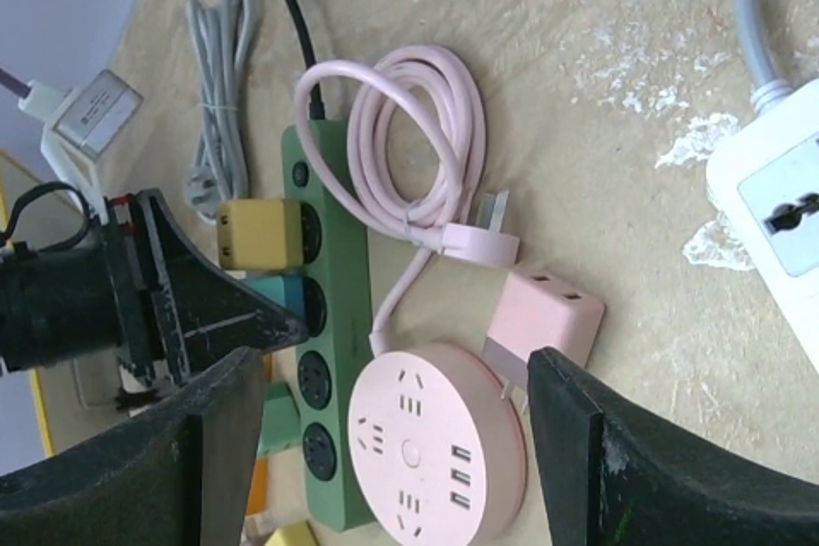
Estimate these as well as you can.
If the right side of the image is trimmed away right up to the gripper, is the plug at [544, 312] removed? Yes.
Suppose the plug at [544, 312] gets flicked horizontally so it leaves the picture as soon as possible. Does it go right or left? Right.
